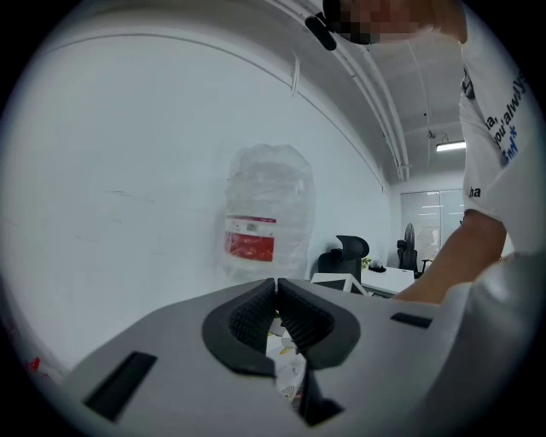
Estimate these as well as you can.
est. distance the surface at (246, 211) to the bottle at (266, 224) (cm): 5
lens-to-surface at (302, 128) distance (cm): 71
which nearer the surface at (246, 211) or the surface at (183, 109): surface at (246, 211)
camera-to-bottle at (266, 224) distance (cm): 27
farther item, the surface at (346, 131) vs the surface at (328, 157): surface at (346, 131)
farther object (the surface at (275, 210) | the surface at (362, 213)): surface at (362, 213)
